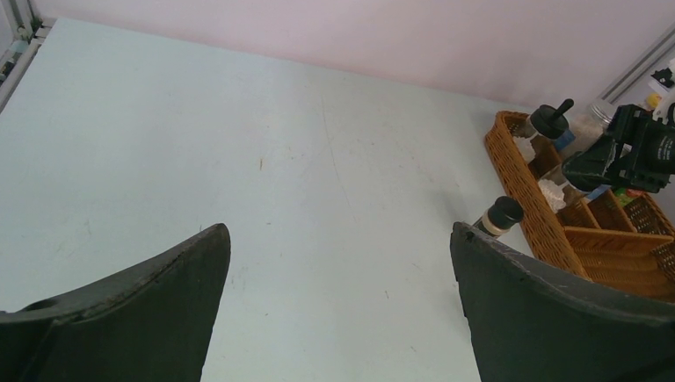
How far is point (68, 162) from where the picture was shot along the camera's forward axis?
452 mm

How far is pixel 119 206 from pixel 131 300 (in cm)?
41.6

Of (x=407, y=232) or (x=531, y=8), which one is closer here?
(x=407, y=232)

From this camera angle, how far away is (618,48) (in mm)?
798

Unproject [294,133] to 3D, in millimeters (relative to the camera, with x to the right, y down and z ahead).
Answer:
(-67, -92, 599)

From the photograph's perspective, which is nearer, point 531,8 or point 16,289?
point 16,289

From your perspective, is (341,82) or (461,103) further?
(461,103)

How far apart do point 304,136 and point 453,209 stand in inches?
10.52

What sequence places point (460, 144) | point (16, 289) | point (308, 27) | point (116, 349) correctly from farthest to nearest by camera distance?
point (460, 144), point (308, 27), point (16, 289), point (116, 349)

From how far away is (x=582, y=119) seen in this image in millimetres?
668

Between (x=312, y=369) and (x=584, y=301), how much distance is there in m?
0.371

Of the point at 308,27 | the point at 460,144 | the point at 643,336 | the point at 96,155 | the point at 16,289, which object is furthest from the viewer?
the point at 460,144

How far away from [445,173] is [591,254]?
0.924ft

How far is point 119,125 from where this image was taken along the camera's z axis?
0.508 m

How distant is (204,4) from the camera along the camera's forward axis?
0.618 metres

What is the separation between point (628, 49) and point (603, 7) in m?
0.156

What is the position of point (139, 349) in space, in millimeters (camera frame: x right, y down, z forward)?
(-43, 35, 83)

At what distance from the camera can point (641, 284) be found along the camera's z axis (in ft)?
2.051

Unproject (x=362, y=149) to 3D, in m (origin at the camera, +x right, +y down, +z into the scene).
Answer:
(0.042, -0.068, 0.625)

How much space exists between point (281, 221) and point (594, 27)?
2.451 feet

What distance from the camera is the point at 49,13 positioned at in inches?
23.62

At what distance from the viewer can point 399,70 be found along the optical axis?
2.534 feet

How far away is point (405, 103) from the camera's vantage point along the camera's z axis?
0.746m
